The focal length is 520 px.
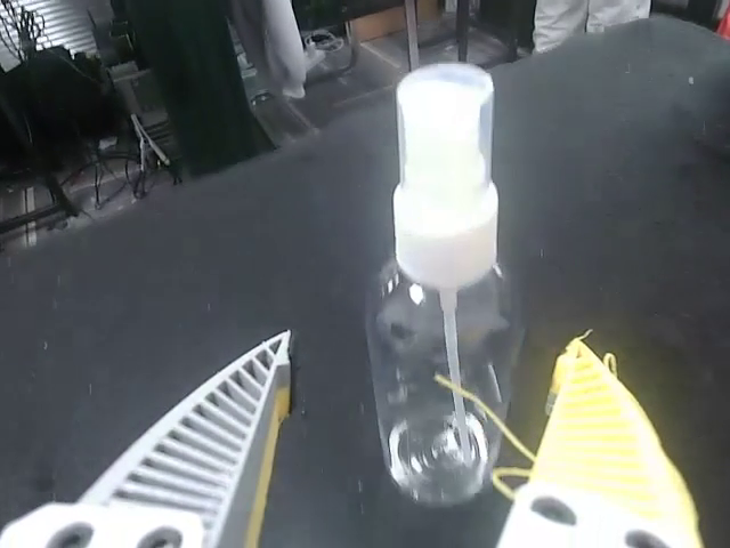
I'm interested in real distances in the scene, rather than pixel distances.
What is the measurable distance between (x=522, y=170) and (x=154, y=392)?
24.3 centimetres

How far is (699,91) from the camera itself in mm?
360

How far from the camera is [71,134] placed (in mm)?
1516

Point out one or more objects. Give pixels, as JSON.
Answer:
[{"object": "clear bottle", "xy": [439, 344]}]

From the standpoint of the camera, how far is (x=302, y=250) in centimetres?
29.5

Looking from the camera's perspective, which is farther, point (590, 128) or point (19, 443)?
point (590, 128)

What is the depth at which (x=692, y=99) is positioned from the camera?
352 millimetres

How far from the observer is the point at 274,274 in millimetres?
283

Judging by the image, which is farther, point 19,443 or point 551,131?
point 551,131

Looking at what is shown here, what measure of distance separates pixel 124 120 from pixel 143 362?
1523mm

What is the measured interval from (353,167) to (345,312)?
0.132m

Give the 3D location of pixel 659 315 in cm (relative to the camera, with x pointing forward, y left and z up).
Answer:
(22.8, -13.5, -2.1)

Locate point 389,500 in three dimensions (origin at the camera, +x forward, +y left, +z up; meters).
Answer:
(0.188, -0.014, -0.084)

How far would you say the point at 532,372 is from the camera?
219mm

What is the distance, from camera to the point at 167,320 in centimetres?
26.9

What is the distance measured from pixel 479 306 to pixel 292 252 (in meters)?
0.185

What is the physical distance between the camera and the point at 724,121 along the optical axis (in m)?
0.330
